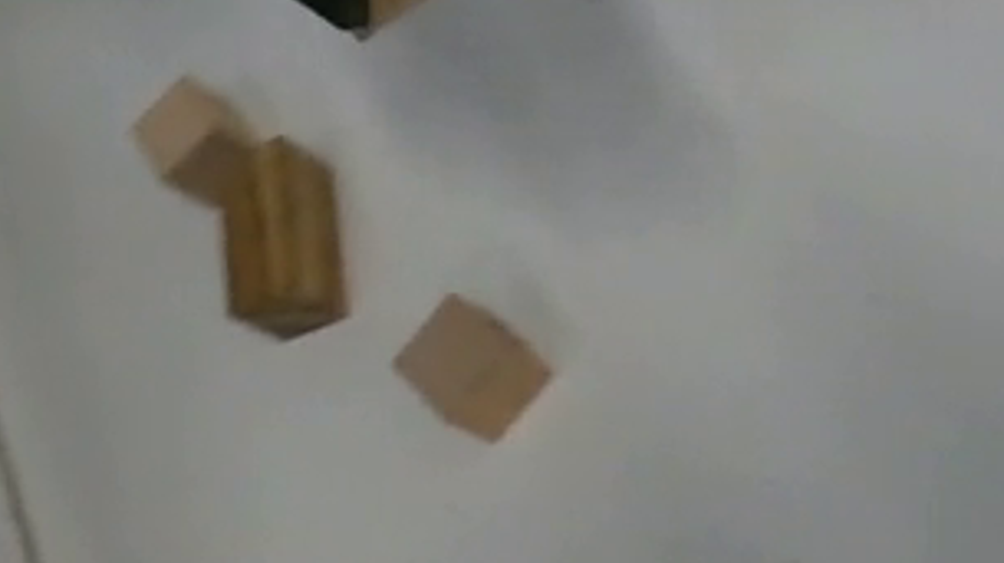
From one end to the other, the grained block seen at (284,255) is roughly 6.7 cm.
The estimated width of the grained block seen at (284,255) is 3.8 cm.
